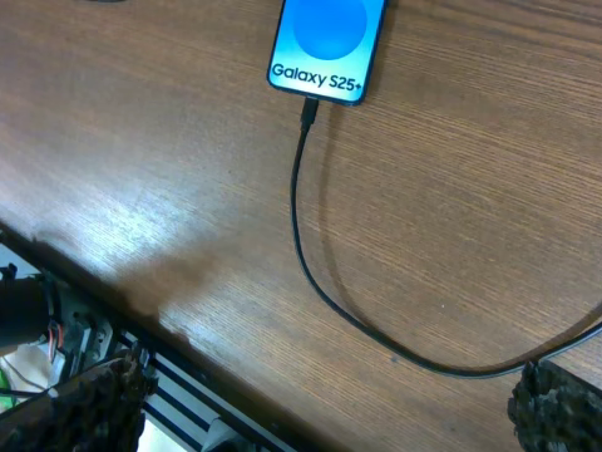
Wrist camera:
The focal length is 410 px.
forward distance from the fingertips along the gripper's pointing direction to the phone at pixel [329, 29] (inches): 10.2
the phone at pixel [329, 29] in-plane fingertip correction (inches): left by 0.2, up by 3.1
